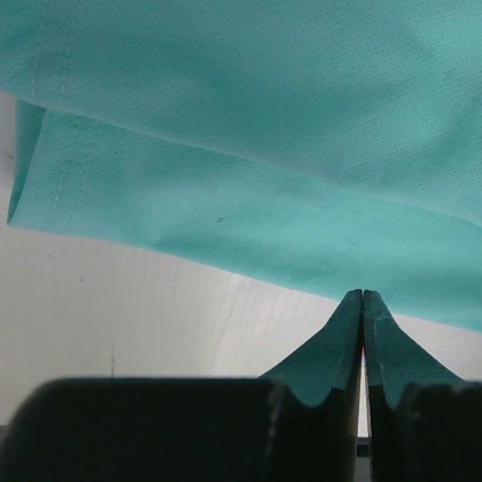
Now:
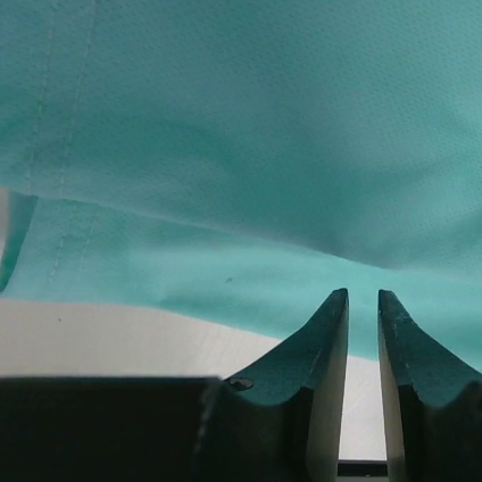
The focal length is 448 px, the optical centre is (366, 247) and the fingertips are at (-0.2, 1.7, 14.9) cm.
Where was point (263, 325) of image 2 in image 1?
[253, 267]
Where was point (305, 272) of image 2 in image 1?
[290, 209]
